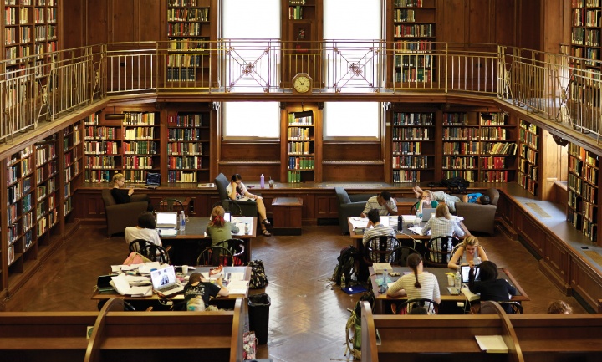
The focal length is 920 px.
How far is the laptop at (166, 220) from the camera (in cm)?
1157.8
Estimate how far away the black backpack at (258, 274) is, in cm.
1127.3
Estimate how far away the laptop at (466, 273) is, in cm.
900.0
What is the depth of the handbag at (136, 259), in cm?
964.8
